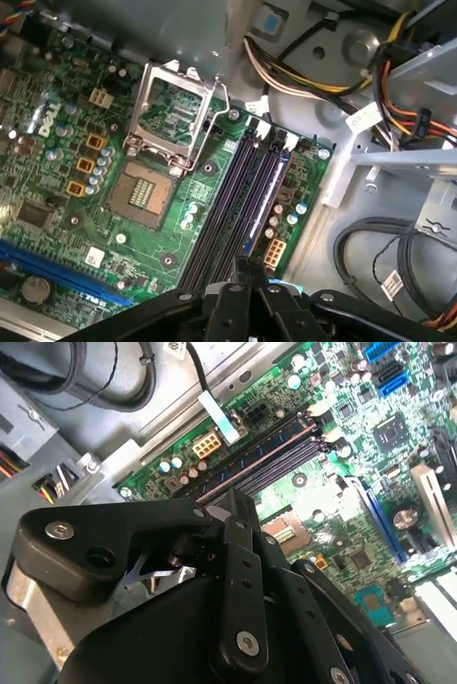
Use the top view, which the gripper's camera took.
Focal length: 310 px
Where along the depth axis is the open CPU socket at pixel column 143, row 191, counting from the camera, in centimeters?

22.7

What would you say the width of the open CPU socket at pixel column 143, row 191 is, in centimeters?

4.0

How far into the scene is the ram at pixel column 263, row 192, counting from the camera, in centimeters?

22.3

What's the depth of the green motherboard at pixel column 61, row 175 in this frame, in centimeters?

22.7

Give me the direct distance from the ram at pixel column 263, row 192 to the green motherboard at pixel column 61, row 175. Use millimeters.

148

